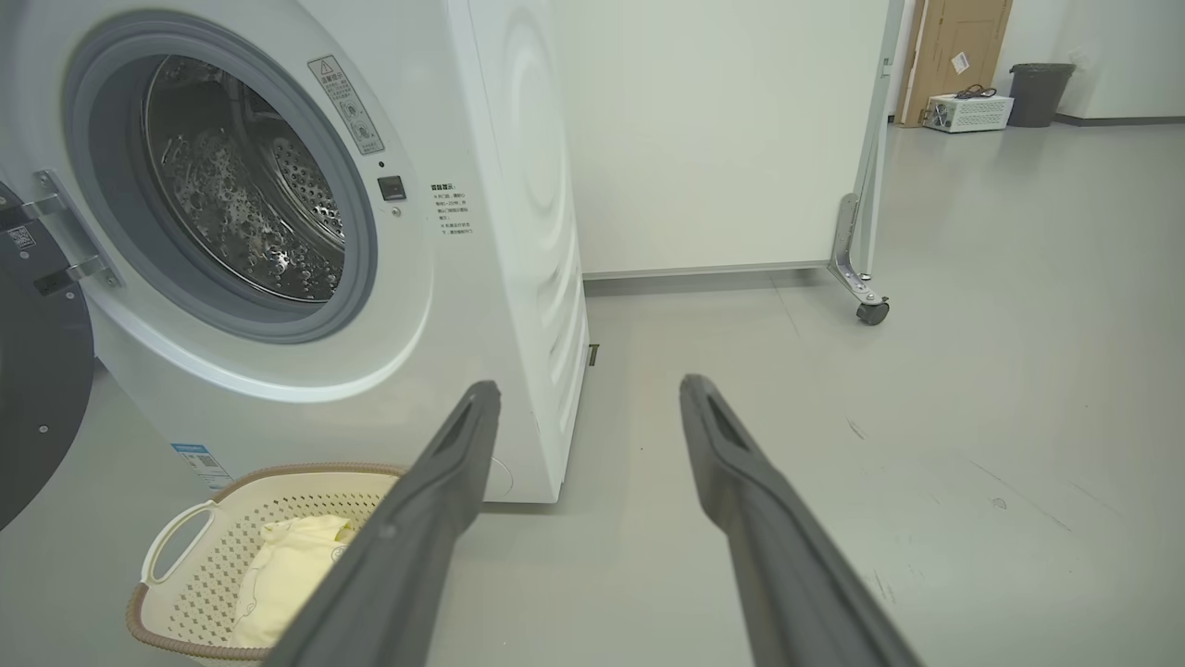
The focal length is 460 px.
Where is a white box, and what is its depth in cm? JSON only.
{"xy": [967, 111], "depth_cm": 222.9}
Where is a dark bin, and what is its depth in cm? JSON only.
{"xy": [1039, 93], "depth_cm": 225.4}
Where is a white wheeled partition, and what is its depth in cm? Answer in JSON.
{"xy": [862, 221], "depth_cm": 103.2}
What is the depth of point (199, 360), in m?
0.572
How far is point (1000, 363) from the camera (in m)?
0.803
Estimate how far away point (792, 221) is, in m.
1.034
